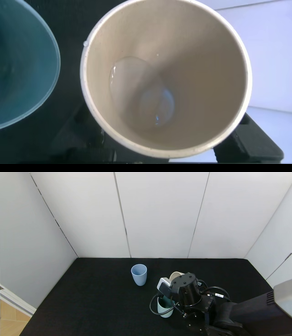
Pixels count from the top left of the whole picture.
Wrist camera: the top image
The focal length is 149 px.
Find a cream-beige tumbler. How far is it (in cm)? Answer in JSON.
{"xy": [166, 78], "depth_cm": 13.2}
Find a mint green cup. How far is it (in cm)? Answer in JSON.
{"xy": [22, 64], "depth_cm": 12.4}
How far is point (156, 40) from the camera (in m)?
0.108
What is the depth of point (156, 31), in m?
0.101
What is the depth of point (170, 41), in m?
0.107
